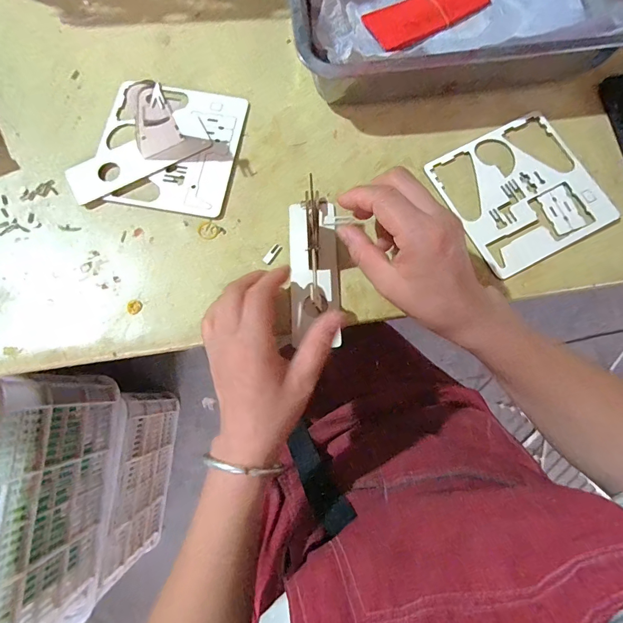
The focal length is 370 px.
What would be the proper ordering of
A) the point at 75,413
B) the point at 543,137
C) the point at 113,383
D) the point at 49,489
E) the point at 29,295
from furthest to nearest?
the point at 113,383 → the point at 75,413 → the point at 49,489 → the point at 543,137 → the point at 29,295

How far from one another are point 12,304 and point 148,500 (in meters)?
0.727

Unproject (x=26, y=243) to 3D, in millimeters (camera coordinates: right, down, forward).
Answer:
(-283, -67, 369)

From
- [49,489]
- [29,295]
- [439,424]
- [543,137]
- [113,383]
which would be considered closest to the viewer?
[29,295]

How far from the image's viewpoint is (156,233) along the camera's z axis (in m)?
0.373

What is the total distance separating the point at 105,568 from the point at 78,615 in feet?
0.251

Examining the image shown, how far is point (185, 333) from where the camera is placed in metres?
0.347

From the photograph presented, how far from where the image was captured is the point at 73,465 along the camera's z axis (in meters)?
0.619

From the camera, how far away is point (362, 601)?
218mm

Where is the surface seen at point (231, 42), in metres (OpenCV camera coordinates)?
(-0.092, -0.307, 0.426)

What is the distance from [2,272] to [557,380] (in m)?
0.501

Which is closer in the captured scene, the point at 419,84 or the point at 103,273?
the point at 103,273

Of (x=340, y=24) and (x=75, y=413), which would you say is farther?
(x=75, y=413)

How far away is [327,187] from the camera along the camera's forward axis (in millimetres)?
385

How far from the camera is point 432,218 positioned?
25.7 centimetres

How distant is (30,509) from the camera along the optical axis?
521 mm

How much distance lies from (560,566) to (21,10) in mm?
726

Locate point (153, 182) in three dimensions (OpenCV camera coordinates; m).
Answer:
(-0.162, -0.132, 0.381)

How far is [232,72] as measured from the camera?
0.416 meters

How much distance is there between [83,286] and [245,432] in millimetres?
219

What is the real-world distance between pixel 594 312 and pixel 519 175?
899 millimetres

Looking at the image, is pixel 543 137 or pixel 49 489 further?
pixel 49 489

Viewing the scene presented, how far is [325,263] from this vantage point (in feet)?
1.183
